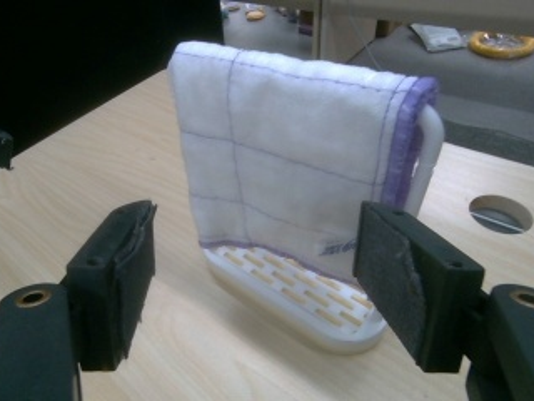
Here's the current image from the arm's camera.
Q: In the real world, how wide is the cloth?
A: about 13.2 cm
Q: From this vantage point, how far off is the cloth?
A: about 17.8 cm
